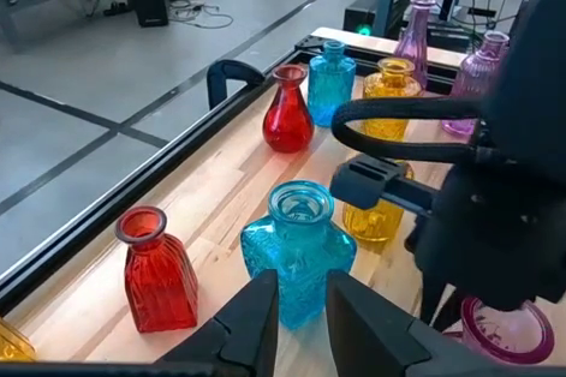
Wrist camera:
**After turning the printed photo 360 degrees, which side of the red vase at (155, 275) is the cyan vase at (298, 245) on, right or left?**
right

**In the horizontal range covered by the red vase at (155, 275) and the cyan vase at (298, 245), is the red vase at (155, 275) at the left or right end?**
left

